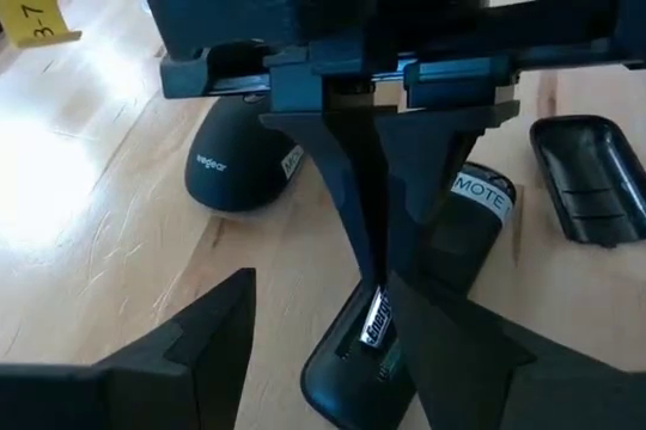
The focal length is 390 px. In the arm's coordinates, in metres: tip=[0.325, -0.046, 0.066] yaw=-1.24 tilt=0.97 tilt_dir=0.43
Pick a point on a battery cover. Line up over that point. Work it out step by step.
Battery cover: pixel (595, 177)
Spot straight below the gripper: (333, 350)
Gap right in the image ≈ 0.130 m
Gap up in the image ≈ 0.075 m
Image right, in the arm's axes = (cos(yaw), sin(yaw)) = (cos(-1.24), sin(-1.24)) = (0.325, -0.946)
Image up, in the arm's axes = (-sin(yaw), cos(yaw)) = (0.946, 0.325)
Move = gap right × image right + gap up × image up = 0.130 × (0.325, -0.946) + 0.075 × (0.946, 0.325) = (0.113, -0.099) m
New position = tip + move = (0.325, -0.046) + (0.113, -0.099) = (0.438, -0.145) m
Distance to move = √(0.113² + (-0.099)²) = 0.150 m
Already lined up (within 0.02 m)? 0.150 ≥ 0.02, so no
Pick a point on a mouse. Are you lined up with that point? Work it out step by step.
Mouse: pixel (239, 167)
Spot straight below the gripper: (333, 350)
Gap right in the image ≈ -0.041 m
Gap up in the image ≈ 0.092 m
Image right, in the arm's axes = (cos(yaw), sin(yaw)) = (cos(-1.24), sin(-1.24)) = (0.325, -0.946)
Image up, in the arm's axes = (-sin(yaw), cos(yaw)) = (0.946, 0.325)
Move = gap right × image right + gap up × image up = -0.041 × (0.325, -0.946) + 0.092 × (0.946, 0.325) = (0.074, 0.069) m
New position = tip + move = (0.325, -0.046) + (0.074, 0.069) = (0.399, 0.023) m
Distance to move = √(0.074² + 0.069²) = 0.101 m
Lined up (within 0.02 m)? 0.101 ≥ 0.02, so no
